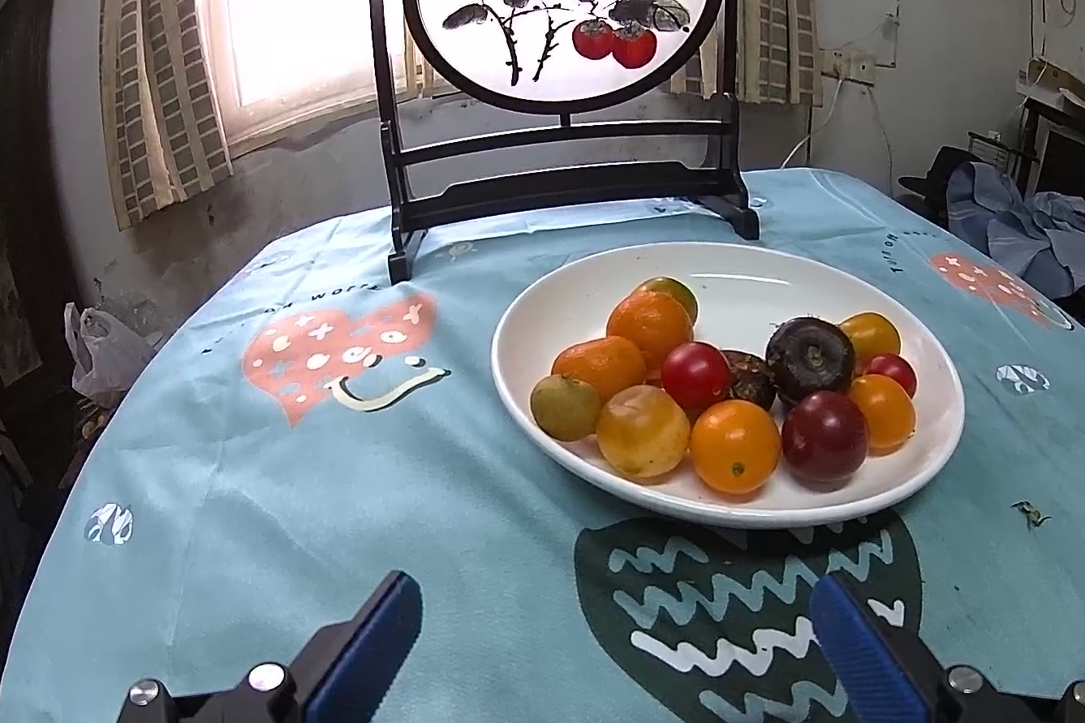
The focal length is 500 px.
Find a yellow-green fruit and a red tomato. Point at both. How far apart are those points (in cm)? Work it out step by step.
Yellow-green fruit: pixel (566, 404), depth: about 19.8 cm
Red tomato: pixel (693, 374), depth: about 20.4 cm
Offset across the image: about 5.3 cm
Depth offset = 20.4 - 19.8 = 0.6 cm
Total distance = sqrt(offset across the image^2 + depth offset^2) = sqrt(5.3^2 + 0.6^2) = 5.3 cm
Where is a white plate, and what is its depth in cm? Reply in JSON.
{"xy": [747, 290], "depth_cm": 33.9}
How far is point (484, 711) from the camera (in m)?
0.14
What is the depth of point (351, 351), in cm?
30.5
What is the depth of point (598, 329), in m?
0.31
